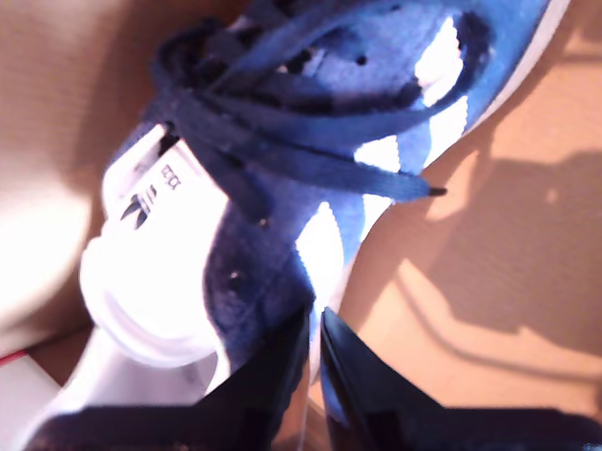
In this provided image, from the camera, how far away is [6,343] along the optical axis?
0.20 meters

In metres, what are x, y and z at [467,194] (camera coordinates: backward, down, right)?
(-0.173, -0.012, 0.066)

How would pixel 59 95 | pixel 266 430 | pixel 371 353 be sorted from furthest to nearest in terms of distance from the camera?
pixel 59 95
pixel 371 353
pixel 266 430

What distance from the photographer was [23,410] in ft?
0.65

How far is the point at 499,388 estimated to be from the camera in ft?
0.59

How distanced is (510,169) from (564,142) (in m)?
0.02

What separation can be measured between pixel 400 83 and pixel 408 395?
7.7 centimetres

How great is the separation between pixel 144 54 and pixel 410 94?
0.329 feet

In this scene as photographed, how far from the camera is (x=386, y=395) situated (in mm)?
82

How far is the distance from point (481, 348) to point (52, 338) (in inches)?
8.07

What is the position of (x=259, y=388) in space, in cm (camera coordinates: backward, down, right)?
(-8.4, 3.1, -0.8)

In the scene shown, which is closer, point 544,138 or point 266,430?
point 266,430

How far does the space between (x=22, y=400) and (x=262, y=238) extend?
165 mm

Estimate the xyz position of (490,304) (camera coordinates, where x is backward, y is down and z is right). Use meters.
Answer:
(-0.177, 0.032, 0.077)

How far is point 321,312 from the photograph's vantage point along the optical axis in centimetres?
12.5

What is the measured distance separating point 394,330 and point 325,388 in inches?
3.55

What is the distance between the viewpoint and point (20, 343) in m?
0.21

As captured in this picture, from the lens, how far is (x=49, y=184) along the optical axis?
6.46 inches

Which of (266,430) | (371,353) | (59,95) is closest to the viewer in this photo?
(266,430)

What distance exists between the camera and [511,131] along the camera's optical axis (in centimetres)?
16.2

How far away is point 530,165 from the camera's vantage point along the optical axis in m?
0.16

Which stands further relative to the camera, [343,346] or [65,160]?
[65,160]

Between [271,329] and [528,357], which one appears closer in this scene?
[271,329]
